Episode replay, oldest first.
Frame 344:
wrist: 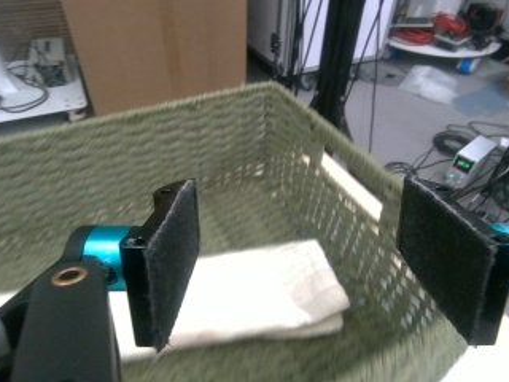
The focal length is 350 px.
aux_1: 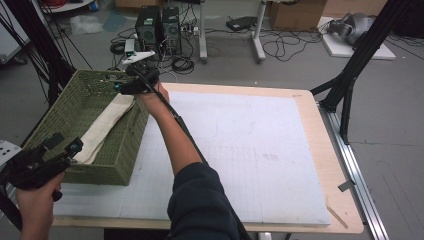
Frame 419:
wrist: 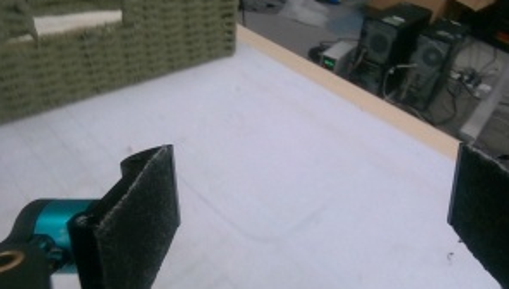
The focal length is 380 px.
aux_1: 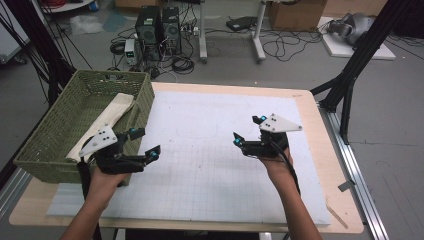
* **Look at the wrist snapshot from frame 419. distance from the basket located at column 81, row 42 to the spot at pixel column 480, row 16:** 9.1 ft
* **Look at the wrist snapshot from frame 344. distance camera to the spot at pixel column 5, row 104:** 5.2 ft
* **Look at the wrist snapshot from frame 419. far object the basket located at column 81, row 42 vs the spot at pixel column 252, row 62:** The spot at pixel column 252, row 62
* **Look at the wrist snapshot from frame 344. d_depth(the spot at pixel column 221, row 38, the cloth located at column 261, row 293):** 4.2 ft
